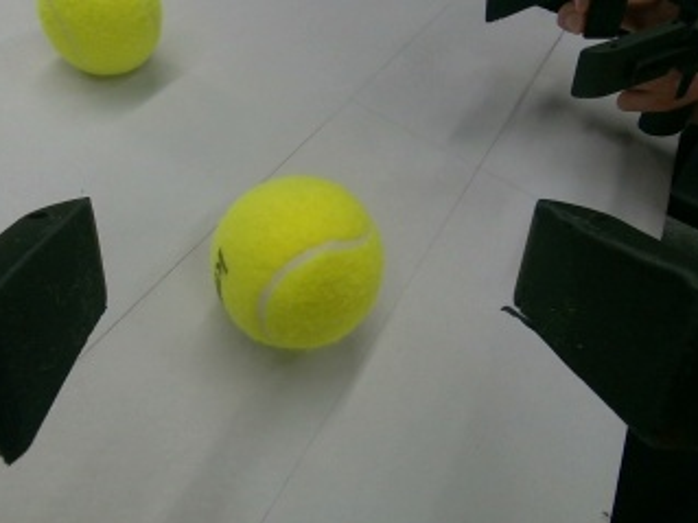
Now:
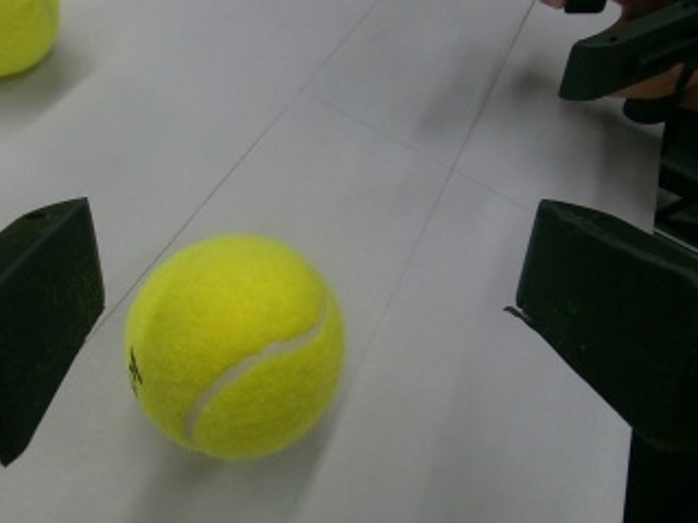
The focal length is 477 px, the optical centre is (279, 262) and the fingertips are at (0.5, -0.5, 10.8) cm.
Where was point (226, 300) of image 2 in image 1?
[296, 208]
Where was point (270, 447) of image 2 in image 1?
[322, 330]
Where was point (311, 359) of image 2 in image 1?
[358, 259]
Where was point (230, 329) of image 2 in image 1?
[299, 227]
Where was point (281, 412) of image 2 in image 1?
[333, 296]
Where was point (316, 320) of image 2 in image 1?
[362, 233]
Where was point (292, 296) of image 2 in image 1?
[345, 211]
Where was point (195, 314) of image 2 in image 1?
[273, 216]
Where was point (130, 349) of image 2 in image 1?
[218, 251]
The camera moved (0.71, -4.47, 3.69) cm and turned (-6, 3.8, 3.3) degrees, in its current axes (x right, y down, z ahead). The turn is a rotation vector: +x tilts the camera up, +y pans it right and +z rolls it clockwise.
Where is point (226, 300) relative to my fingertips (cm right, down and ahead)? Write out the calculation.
Same point in image 1: (296, 208)
Lens distortion: small
Without the rotation = (296, 208) rotated by (6, -3.8, -3.3) degrees = (260, 157)
Parallax in y = 157 - 300 = -143 px
Pixels from centre = 157 - 262 = -105 px
Depth = (focal length × move down - pixels from centre × move ahead) / parallax = (477 × (-4.47) - (-105) × 3.69) / (-143) = (-2132.19 - (-387.45)) / (-143) = -1744.74 / (-143) = 12.2 cm
Right of the camera = (x - centre x) × depth / focal length = (226 - 279) × 12.2 / 477 = -1.4 cm
Down from the camera = (y - centre y) × depth / focal length = (300 - 262) × 12.2 / 477 = 1.0 cm
From the fingertips = (right, down, depth) - fingertips = (-1.4, 1.0, 12.2) - (0.5, -0.5, 10.8) = (-1.9, 1.5, 1.4) cm
Would closing now pinch that exact spot? no
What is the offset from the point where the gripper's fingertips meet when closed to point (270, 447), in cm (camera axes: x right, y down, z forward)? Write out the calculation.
Same point in image 1: (322, 330)
Lens distortion: small
Without the rotation = (322, 330) rotated by (6, -3.8, -3.3) degrees = (292, 278)
Parallax in y = 278 - 447 = -169 px
Pixels from centre = 278 - 262 = 16 px
Depth = (focal length × move down - pixels from centre × move ahead) / parallax = (477 × (-4.47) - 16 × 3.69) / (-169) = (-2132.19 - 59.04) / (-169) = -2191.23 / (-169) = 13.0 cm
Right of the camera = (x - centre x) × depth / focal length = (270 - 279) × 13.0 / 477 = -0.2 cm
Down from the camera = (y - centre y) × depth / focal length = (447 - 262) × 13.0 / 477 = 5.0 cm
From the fingertips = (right, down, depth) - fingertips = (-0.2, 5.0, 13.0) - (0.5, -0.5, 10.8) = (-0.7, 5.5, 2.2) cm
Would closing now pinch that exact spot? no
